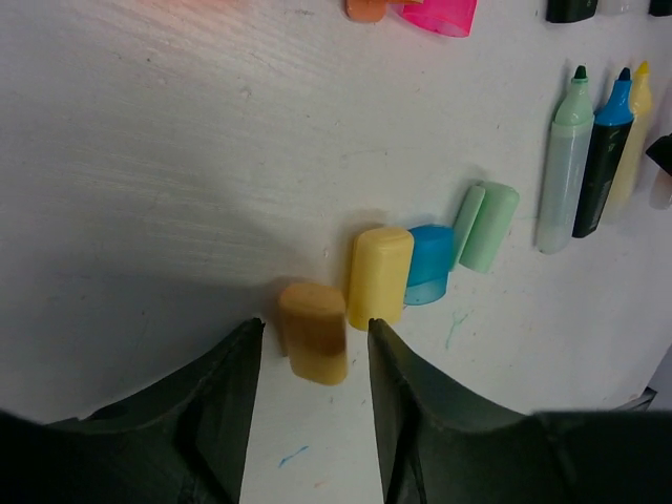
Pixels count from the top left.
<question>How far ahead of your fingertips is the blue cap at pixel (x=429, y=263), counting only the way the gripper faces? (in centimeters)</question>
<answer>~3.2 cm</answer>
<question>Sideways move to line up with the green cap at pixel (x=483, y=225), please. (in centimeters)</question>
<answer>right 7.1 cm</answer>
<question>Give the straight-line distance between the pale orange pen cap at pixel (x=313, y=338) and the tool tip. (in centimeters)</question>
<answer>~0.6 cm</answer>
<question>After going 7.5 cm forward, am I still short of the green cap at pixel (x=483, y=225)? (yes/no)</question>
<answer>no</answer>
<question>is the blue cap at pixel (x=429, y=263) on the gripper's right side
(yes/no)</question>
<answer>yes</answer>
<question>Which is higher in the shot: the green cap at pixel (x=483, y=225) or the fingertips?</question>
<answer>the green cap at pixel (x=483, y=225)</answer>
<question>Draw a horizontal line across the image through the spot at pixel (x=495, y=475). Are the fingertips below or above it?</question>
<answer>above</answer>
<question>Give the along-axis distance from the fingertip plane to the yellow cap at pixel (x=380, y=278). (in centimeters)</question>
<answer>~1.5 cm</answer>
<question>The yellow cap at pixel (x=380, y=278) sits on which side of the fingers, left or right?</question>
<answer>right</answer>
